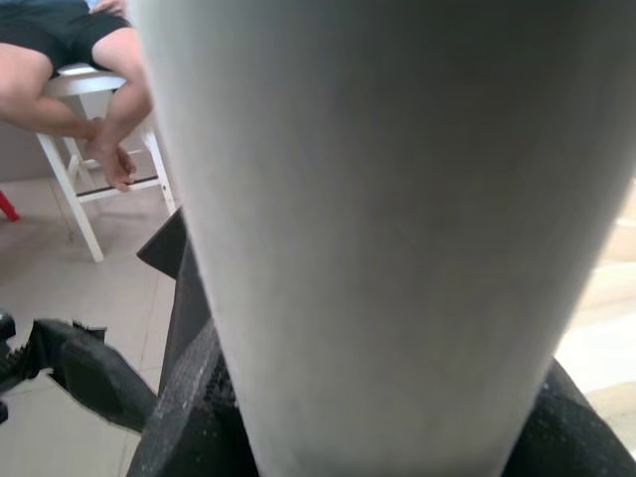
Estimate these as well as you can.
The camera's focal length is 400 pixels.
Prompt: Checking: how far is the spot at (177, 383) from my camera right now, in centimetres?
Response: 6.3 centimetres

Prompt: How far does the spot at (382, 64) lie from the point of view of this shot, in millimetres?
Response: 38 millimetres

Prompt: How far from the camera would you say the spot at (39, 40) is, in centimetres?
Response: 92.9 centimetres

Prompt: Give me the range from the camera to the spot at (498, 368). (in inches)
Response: 2.2 inches

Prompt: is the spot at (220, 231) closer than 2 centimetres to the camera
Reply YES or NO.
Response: NO

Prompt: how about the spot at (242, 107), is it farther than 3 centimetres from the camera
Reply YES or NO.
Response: YES

